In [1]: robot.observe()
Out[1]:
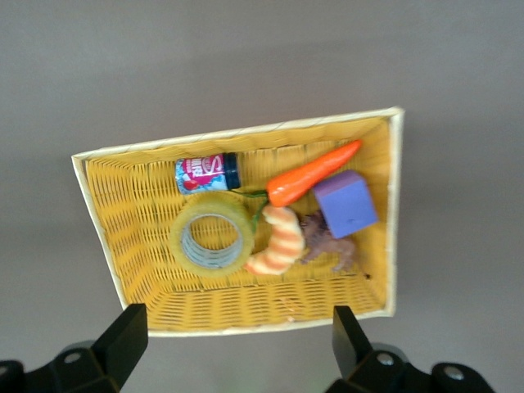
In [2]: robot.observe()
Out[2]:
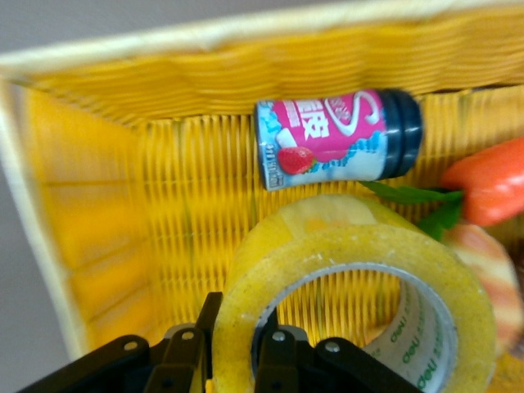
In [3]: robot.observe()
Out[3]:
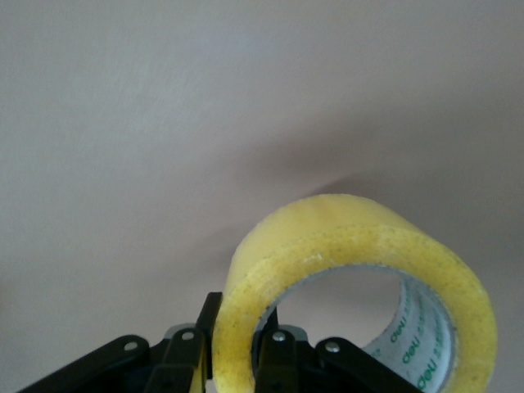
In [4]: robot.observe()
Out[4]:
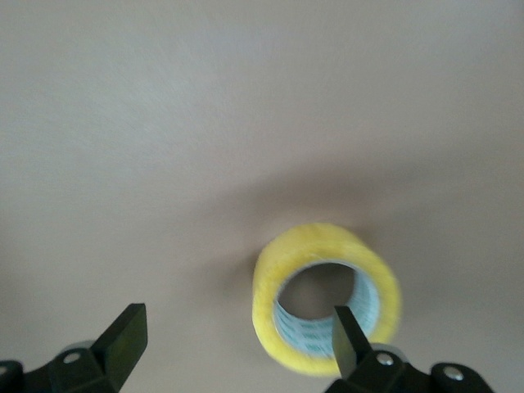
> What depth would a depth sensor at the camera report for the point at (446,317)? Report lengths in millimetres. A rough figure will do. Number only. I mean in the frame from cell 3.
123
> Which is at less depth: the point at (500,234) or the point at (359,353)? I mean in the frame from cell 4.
point at (359,353)
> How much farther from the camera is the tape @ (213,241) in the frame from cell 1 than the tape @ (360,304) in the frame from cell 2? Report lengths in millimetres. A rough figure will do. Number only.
253
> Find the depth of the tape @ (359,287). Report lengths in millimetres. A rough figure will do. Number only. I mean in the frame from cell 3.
258
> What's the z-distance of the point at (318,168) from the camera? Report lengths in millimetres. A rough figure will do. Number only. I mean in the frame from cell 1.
418
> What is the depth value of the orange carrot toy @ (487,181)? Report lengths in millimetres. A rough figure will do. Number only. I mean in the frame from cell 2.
169
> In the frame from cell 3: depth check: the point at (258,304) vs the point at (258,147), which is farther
point at (258,147)
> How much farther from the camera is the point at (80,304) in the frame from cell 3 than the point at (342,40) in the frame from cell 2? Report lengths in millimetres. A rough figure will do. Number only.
144
